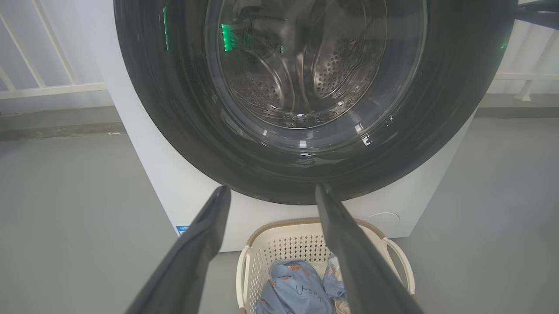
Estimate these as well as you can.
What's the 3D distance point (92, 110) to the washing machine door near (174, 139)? approx. 115.7 centimetres
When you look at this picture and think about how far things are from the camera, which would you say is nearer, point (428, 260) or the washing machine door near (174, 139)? the washing machine door near (174, 139)
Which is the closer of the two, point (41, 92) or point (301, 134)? point (301, 134)
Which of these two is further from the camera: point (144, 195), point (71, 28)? point (71, 28)
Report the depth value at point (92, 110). approx. 110.6 centimetres
